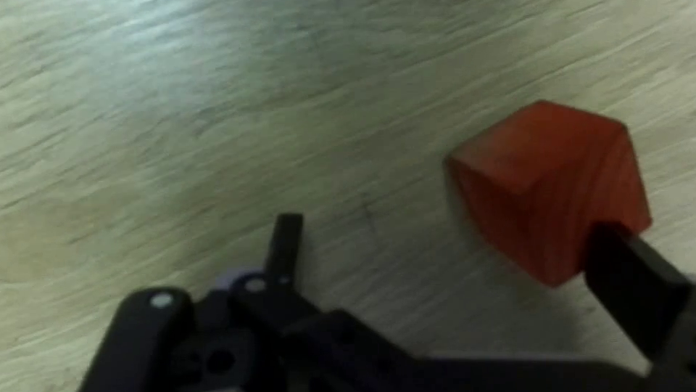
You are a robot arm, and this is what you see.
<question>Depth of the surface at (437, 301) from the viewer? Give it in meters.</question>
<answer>Roughly 0.200m.</answer>
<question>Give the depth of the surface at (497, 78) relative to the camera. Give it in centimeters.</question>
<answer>Roughly 18.8cm.</answer>
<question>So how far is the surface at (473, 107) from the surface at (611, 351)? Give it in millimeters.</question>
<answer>Roughly 121mm.</answer>
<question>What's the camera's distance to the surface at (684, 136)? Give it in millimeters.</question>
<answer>Roughly 211mm.</answer>
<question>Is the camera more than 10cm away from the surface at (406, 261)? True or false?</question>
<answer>True.</answer>
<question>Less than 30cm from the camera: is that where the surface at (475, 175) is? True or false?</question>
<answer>True.</answer>
